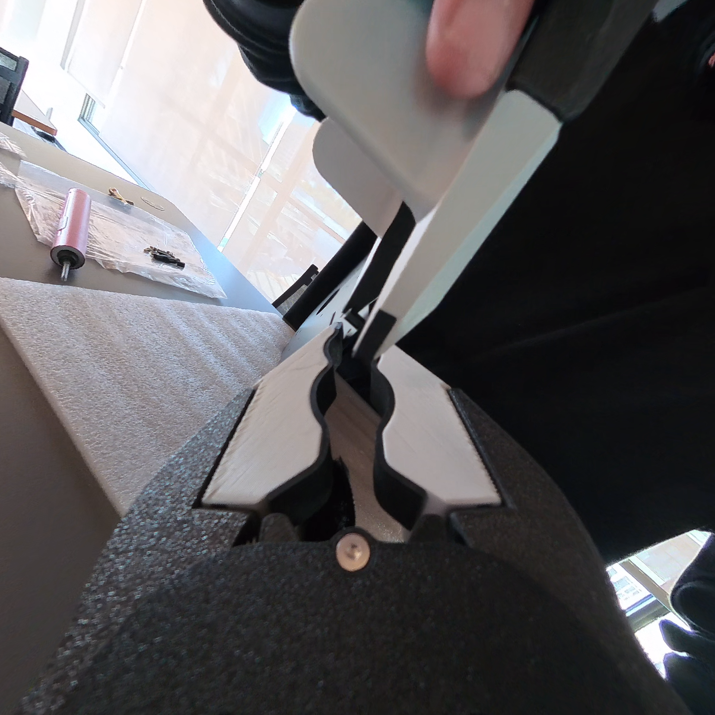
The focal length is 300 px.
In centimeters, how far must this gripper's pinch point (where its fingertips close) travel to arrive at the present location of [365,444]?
17.8

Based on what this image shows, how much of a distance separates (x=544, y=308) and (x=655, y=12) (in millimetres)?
173

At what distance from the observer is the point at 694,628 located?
224 mm

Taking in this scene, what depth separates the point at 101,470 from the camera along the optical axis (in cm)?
14.1

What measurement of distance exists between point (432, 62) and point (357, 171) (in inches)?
2.67

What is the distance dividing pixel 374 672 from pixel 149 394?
0.204 m

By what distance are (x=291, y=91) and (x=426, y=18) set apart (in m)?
0.229

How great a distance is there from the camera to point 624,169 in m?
0.225

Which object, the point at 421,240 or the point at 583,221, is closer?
the point at 421,240

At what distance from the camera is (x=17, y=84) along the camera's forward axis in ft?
4.334

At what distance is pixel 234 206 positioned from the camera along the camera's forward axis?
2.542 metres

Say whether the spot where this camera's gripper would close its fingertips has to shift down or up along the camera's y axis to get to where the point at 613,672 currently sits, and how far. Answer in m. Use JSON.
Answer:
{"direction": "down", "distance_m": 0.056}

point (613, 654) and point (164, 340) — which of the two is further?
point (164, 340)

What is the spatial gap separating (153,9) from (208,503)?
4584mm

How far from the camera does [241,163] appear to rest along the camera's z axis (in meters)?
2.493

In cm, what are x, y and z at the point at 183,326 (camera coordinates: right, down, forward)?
(-15.8, -2.9, 27.2)

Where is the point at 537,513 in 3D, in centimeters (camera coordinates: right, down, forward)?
(3.7, 3.2, 6.1)

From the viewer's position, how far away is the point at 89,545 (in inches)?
4.66

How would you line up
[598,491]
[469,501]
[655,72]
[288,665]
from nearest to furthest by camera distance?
[288,665] < [469,501] < [655,72] < [598,491]

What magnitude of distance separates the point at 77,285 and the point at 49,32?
19.697ft

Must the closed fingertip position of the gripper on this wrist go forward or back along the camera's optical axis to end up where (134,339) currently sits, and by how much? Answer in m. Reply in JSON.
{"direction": "forward", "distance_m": 0.070}

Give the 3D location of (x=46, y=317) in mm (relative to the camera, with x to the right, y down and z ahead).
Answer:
(-198, -25, 191)

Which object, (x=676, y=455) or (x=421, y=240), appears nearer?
(x=421, y=240)

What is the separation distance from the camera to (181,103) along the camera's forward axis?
2696 millimetres

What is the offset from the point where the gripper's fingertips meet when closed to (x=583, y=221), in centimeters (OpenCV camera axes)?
(18.6, -9.8, 9.4)

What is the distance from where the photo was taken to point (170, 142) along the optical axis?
2785 millimetres

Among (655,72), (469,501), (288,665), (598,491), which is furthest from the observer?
(598,491)
